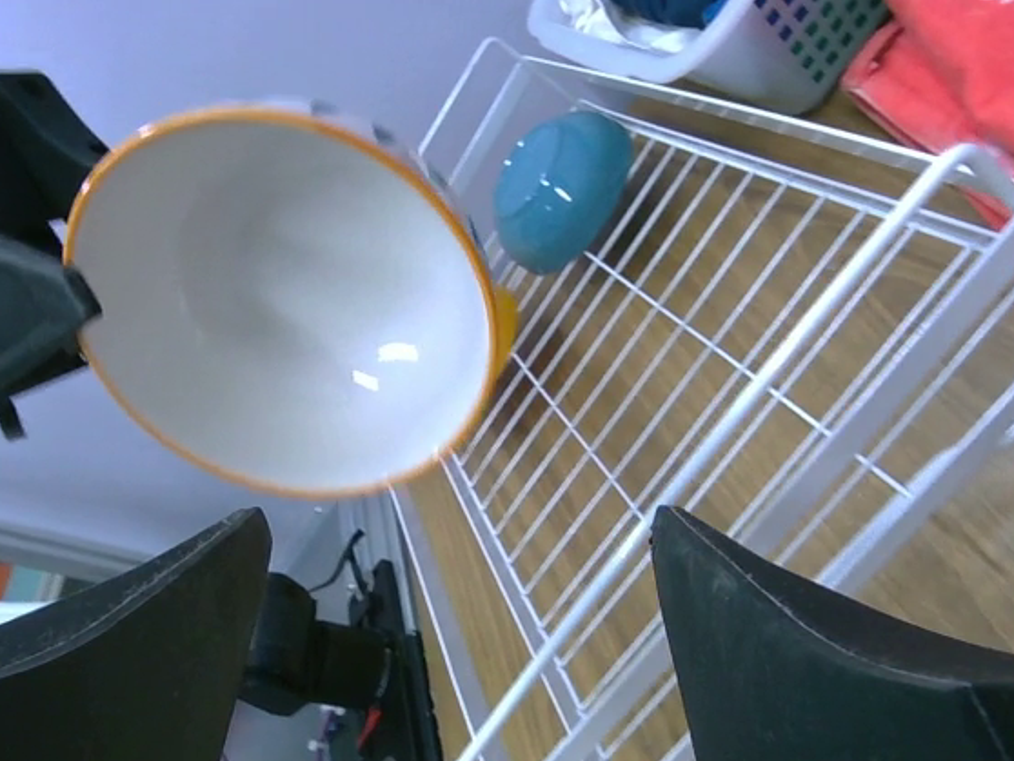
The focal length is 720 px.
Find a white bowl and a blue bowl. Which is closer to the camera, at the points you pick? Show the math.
White bowl: pixel (302, 333), depth ≈ 20.7 cm
Blue bowl: pixel (564, 175), depth ≈ 44.8 cm
Compare the depths: 20.7 < 44.8
Closer to the camera: white bowl
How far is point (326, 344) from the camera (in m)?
0.209
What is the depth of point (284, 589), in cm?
52.1
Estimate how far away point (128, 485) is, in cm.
76.3
